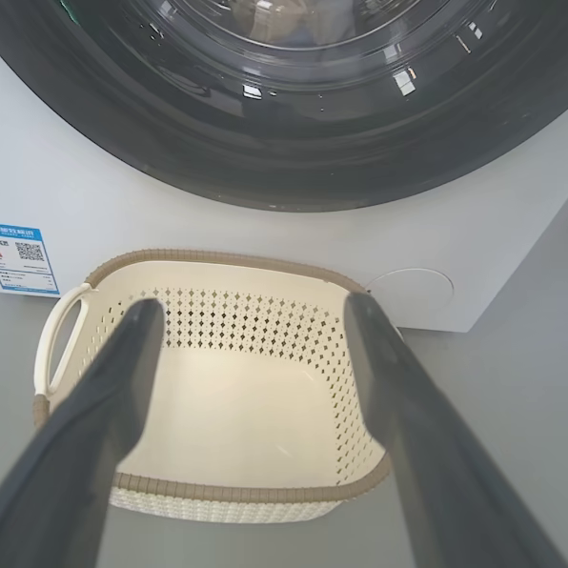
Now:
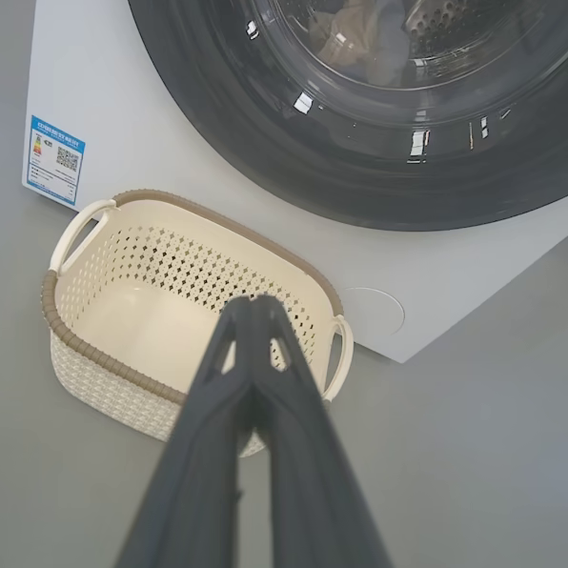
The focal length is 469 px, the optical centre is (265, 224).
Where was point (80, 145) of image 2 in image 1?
[35, 233]
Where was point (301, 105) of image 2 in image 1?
[250, 95]
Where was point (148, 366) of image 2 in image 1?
[195, 442]
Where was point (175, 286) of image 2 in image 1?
[194, 340]
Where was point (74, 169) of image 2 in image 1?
[41, 258]
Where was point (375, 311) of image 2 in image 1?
[421, 288]
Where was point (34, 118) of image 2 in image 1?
out of view
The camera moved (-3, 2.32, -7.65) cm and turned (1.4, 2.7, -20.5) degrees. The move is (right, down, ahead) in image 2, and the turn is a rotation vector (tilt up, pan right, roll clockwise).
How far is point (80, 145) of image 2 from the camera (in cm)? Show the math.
Same point in image 1: (35, 233)
Lens distortion: small
With the camera's turn undone = (35, 233) rotated by (-1.4, -2.7, 20.5) degrees = (17, 158)
Disparity in x = 17 - 80 = -63 px
Pixels from centre = 17 - 265 = -248 px
Depth = (focal length · move right - pixels from centre · move ahead) / disparity = (469 · (-3) - (-248) · (-7.65)) / (-63) = (-1407 - 1897.2) / (-63) = -3304.2 / (-63) = 52.4 cm
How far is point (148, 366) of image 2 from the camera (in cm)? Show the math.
Same point in image 1: (195, 442)
Lens distortion: small
With the camera's turn undone = (195, 442) rotated by (-1.4, -2.7, 20.5) degrees = (96, 415)
Disparity in x = 96 - 148 = -52 px
Pixels from centre = 96 - 265 = -169 px
Depth = (focal length · move right - pixels from centre · move ahead) / disparity = (469 · (-3) - (-169) · (-7.65)) / (-52) = (-1407 - 1292.85) / (-52) = -2699.85 / (-52) = 51.9 cm
